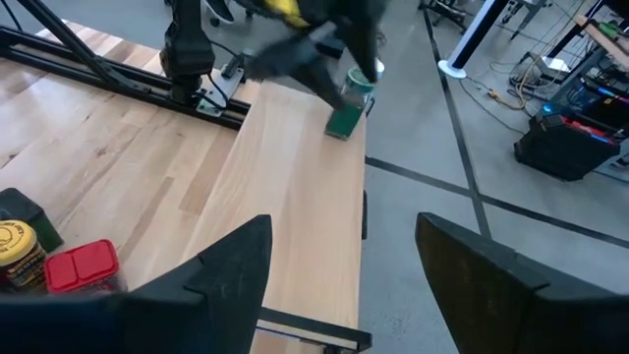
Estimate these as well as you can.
Q: If this photo were mirrored horizontally, on which side of the gripper would the yellow-lidded jar at <23, 255> appear, right or left?
[A] right
[B] left
A: A
Q: Which side of the gripper, from the camera's view, would a correct description put the green-lidded jar at <21, 209> on, left or right?
[A] left
[B] right
A: A
